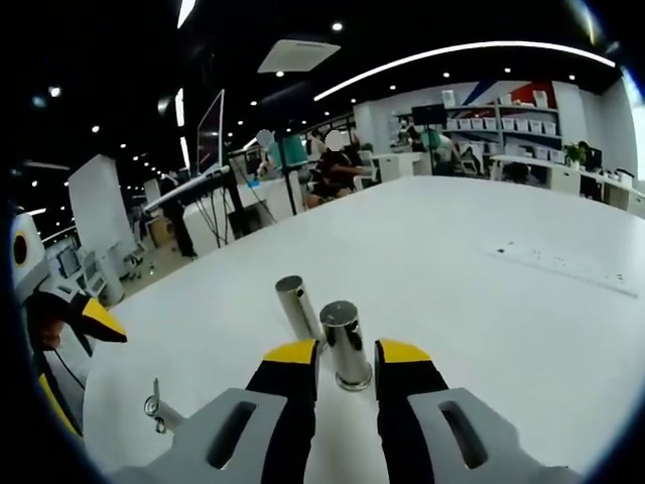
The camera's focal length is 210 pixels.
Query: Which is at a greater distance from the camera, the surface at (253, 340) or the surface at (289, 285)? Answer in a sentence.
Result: The surface at (253, 340) is farther.
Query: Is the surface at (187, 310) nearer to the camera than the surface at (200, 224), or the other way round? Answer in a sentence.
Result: It's the surface at (187, 310).
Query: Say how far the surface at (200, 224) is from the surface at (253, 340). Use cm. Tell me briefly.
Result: Looks like 184.6 cm.
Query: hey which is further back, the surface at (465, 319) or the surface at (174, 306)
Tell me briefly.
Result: The surface at (174, 306).
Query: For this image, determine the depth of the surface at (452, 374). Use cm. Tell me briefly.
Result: Close to 10.9 cm.
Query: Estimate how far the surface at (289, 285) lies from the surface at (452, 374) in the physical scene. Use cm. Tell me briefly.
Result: About 12.6 cm.
